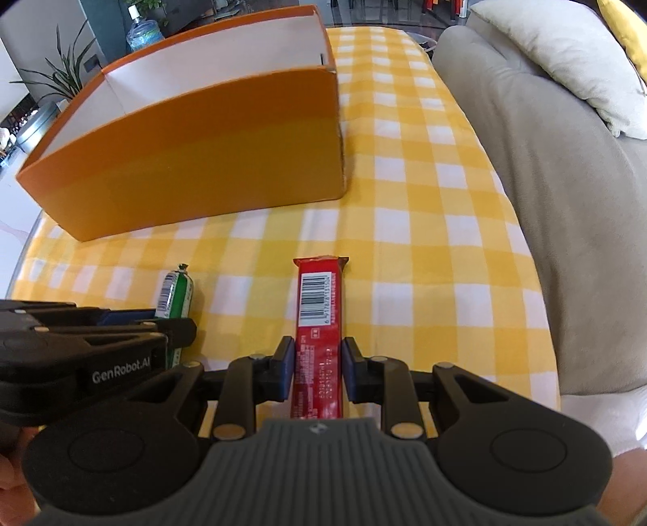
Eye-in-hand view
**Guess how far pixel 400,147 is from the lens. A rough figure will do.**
approx. 26 cm

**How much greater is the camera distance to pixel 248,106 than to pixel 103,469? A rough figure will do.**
approx. 12 cm

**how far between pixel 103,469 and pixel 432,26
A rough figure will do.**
approx. 253 cm

